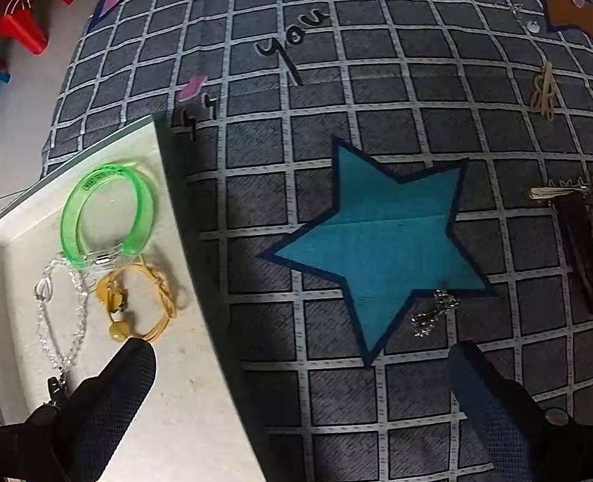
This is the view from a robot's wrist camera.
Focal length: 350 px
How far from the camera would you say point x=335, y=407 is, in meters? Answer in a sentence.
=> The camera is separated from point x=335, y=407 by 0.176 meters.
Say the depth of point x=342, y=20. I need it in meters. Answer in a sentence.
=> The distance between the lens and point x=342, y=20 is 0.231 meters.
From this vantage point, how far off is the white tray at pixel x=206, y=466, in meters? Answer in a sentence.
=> The depth of the white tray at pixel x=206, y=466 is 0.172 meters.
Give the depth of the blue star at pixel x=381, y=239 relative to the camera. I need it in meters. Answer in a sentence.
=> The blue star at pixel x=381, y=239 appears at a camera distance of 0.193 meters.
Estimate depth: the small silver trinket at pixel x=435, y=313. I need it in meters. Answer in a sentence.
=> The distance between the lens and the small silver trinket at pixel x=435, y=313 is 0.180 meters.
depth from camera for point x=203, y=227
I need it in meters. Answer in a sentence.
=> The distance from the camera to point x=203, y=227 comes out to 0.207 meters.
